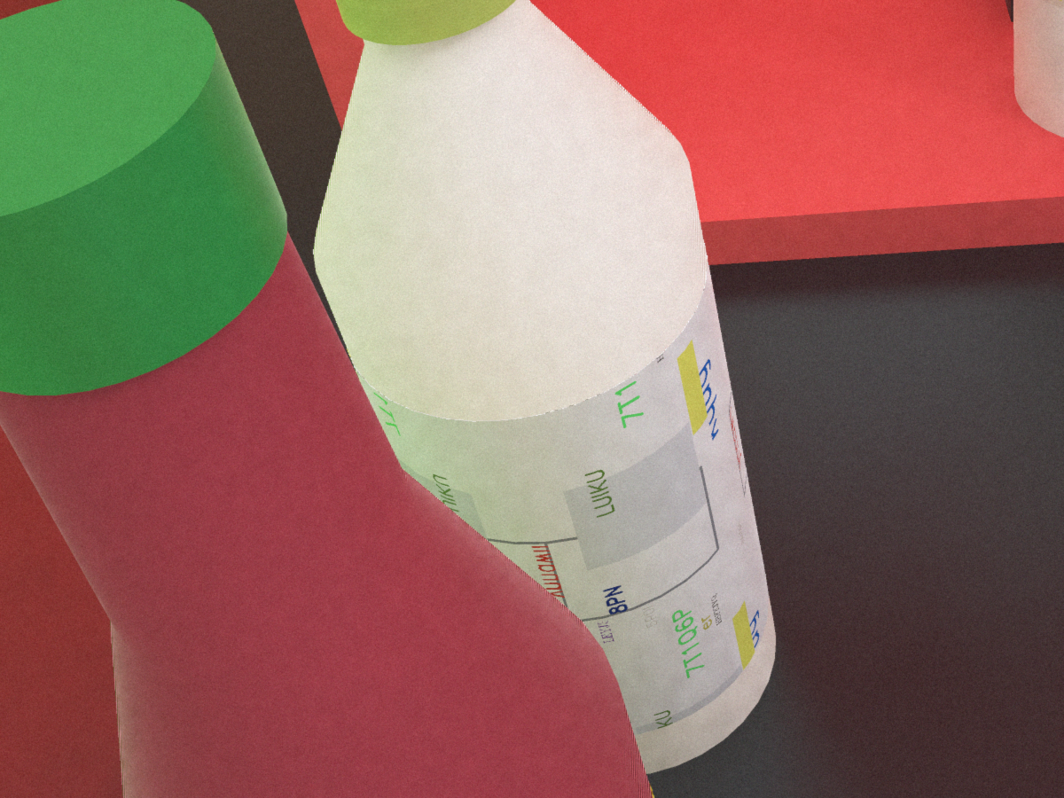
What depth would a depth sensor at the camera report for the spot at 102,747? Give it in centimeters. Format: JSON Answer: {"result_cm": 121.8}
What depth would a depth sensor at the camera report for the spot at 284,671? Give it in centimeters. Format: JSON Answer: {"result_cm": 14.7}
What depth would a depth sensor at the camera report for the spot at 733,545? Give it in centimeters. Format: JSON Answer: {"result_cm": 31.0}
